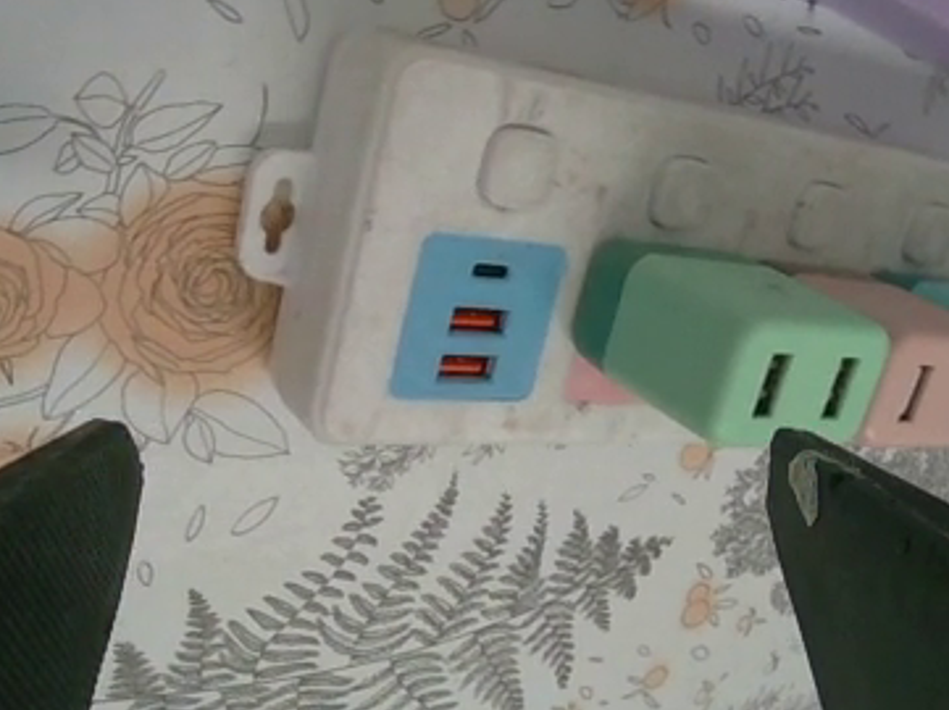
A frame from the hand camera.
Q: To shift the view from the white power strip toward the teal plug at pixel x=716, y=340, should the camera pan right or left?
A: Right
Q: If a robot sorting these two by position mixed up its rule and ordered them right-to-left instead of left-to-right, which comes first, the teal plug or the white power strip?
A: The teal plug
